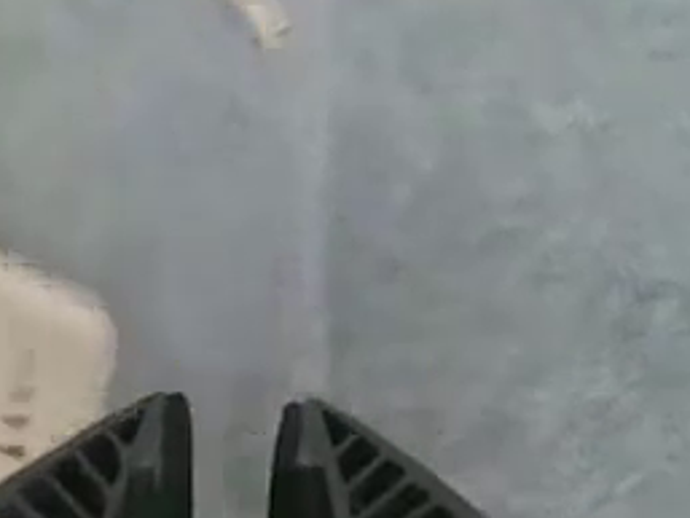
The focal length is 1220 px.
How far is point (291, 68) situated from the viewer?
447 mm

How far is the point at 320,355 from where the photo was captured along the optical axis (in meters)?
0.414

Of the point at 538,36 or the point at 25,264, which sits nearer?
the point at 25,264

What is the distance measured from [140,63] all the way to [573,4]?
204 mm

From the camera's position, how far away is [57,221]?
1.256 ft

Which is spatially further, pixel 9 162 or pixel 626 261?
pixel 626 261

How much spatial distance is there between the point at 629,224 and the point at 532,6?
0.326 feet

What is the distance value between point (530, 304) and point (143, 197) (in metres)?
0.154

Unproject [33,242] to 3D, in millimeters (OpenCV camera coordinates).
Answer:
(-98, -5, 377)

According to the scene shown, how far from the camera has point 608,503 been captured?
0.449 meters

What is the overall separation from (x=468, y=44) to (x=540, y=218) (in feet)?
0.250

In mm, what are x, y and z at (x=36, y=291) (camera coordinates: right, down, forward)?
(-93, 10, 364)

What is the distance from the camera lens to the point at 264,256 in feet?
1.363

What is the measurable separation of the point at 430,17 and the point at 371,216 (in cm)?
9.6

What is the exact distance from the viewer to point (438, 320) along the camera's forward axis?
441 millimetres

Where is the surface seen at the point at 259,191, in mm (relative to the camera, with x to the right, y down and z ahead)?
(-30, -23, 423)

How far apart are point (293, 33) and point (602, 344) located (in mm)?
166

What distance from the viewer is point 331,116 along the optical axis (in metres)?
0.449

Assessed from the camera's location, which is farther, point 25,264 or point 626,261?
point 626,261

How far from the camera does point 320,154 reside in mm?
441

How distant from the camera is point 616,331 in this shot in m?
0.477
